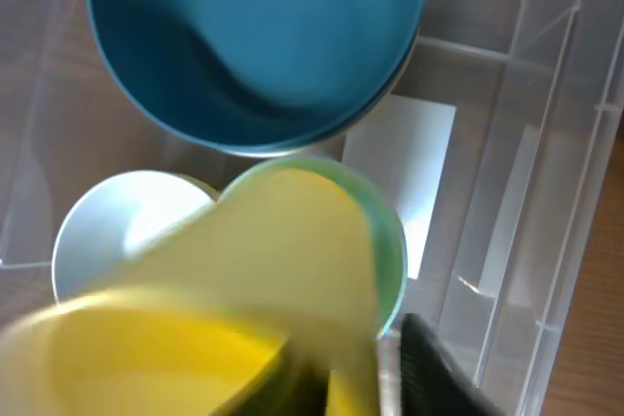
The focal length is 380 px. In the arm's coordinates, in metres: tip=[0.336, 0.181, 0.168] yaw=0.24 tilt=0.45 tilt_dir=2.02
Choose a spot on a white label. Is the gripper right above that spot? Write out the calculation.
White label: at (398, 162)
Where the gripper would land: (387, 259)
Gap right in the image: about 0.007 m
Gap up in the image: about 0.068 m
Image right, in the arm's axes = (cos(yaw), sin(yaw)) = (cos(0.24), sin(0.24)) = (0.971, 0.238)
Image up, in the arm's axes = (-sin(yaw), cos(yaw)) = (-0.238, 0.971)
Move = gap right * image right + gap up * image up = 0.007 * (0.971, 0.238) + 0.068 * (-0.238, 0.971) = (-0.009, 0.068) m
Target = tip + move = (0.336, 0.181) + (-0.009, 0.068) = (0.327, 0.249) m
Distance to move = sqrt((-0.009)^2 + 0.068^2) = 0.069 m
Lined up (within 0.02 m)? 0.069 >= 0.02, so no
